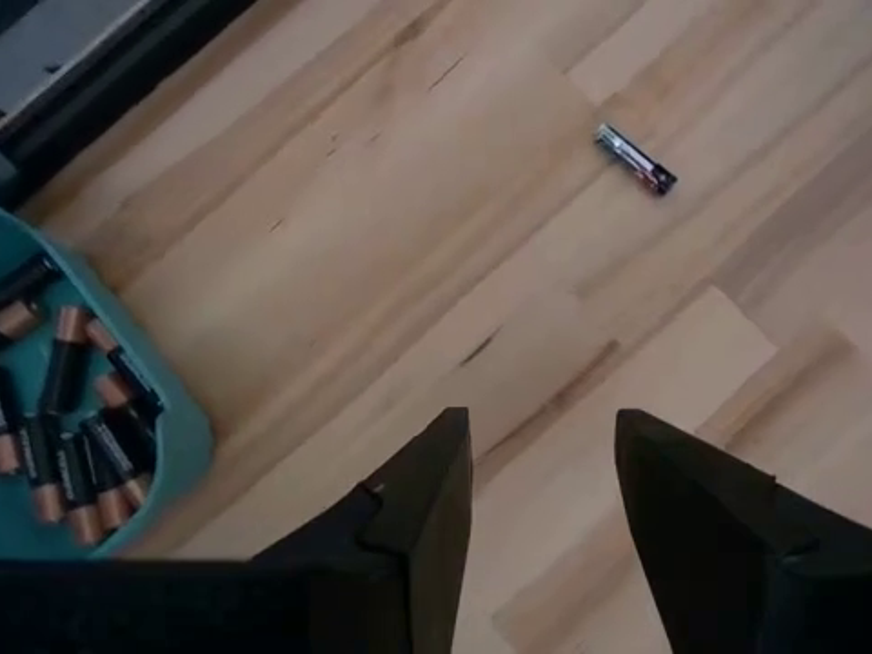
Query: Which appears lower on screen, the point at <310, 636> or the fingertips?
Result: The point at <310, 636>.
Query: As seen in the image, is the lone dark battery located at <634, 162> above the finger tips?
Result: Yes.
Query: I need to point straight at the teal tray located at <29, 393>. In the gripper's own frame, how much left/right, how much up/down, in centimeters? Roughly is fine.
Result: 22 cm left; 6 cm down.
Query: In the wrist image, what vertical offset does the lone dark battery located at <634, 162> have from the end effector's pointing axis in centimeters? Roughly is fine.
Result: 4 cm up.
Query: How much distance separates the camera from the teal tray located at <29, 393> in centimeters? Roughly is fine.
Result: 27 cm.
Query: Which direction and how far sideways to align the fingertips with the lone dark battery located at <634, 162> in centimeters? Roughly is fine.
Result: 6 cm right.
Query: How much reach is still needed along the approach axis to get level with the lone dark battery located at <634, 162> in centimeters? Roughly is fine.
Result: 18 cm.
